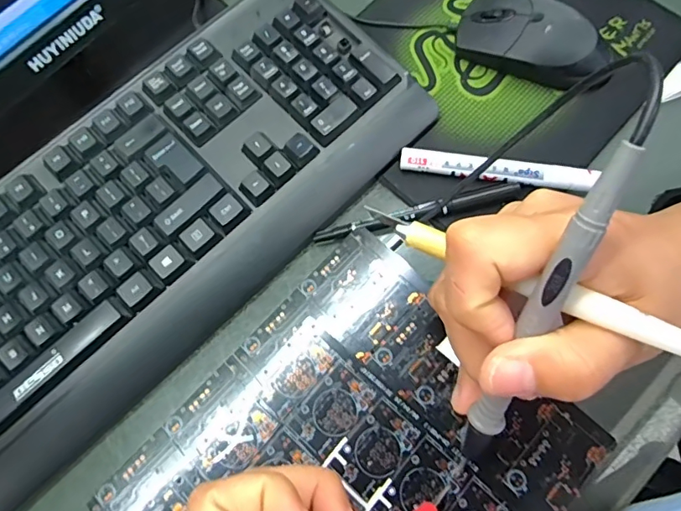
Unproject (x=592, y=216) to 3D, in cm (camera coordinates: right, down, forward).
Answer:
(7.0, -1.1, 13.8)

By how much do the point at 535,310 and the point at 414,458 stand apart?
0.09 m

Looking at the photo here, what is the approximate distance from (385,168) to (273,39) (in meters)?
0.12

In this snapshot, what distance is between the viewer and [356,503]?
211 mm

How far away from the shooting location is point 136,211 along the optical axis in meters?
0.32

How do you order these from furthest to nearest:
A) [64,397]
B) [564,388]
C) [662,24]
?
[662,24], [64,397], [564,388]

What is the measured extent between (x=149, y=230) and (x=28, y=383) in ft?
0.35

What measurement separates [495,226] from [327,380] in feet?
0.36

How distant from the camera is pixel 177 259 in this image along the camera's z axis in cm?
31.5

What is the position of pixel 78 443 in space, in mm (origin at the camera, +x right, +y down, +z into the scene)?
(-157, 112, 314)

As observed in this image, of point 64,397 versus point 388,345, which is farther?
point 64,397

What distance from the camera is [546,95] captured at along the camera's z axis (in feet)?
1.20

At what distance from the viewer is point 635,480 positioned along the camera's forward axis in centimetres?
29.5

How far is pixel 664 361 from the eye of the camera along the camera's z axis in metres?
0.31

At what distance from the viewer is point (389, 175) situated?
351mm

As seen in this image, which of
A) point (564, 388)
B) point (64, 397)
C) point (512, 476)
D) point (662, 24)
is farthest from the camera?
point (662, 24)

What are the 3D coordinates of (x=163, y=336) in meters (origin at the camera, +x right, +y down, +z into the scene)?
(-0.108, 0.049, 0.314)

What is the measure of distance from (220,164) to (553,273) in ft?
0.80

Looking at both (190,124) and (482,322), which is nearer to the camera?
(482,322)

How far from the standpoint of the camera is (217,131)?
1.100 ft

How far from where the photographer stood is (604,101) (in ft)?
1.19

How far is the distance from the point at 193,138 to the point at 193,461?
201mm

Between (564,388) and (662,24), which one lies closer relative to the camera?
(564,388)
